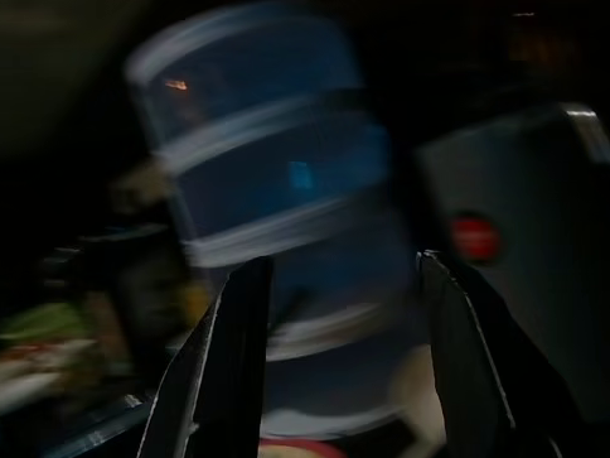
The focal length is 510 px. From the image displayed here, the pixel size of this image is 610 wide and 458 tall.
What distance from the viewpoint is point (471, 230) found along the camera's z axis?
0.40 m

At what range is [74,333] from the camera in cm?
89.6

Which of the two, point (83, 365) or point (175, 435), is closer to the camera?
point (175, 435)

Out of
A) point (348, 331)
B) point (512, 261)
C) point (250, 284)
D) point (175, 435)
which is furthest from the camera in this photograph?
point (348, 331)

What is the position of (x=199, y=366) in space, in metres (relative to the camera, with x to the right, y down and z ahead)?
(-0.015, 0.019, 0.074)

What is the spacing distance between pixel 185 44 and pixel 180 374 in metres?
0.46

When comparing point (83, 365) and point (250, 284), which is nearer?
point (250, 284)

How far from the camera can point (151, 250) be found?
884 millimetres

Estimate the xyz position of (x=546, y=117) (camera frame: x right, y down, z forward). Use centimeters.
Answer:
(16.6, -7.6, 33.9)

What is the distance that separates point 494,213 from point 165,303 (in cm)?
64.1

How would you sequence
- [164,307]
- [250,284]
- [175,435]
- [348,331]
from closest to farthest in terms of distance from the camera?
[175,435] → [250,284] → [348,331] → [164,307]

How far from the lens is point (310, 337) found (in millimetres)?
464

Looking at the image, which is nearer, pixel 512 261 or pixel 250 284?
pixel 250 284

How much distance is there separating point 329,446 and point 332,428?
3.3 cm

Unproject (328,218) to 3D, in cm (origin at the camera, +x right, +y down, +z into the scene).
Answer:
(2.2, -1.0, 46.7)

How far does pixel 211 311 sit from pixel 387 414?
0.42m

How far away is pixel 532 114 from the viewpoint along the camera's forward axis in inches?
13.63

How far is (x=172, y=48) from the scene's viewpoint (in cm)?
47.9

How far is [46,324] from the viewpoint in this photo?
0.90 m

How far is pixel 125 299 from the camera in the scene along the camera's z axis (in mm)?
879

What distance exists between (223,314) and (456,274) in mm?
42

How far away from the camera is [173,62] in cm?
47.9
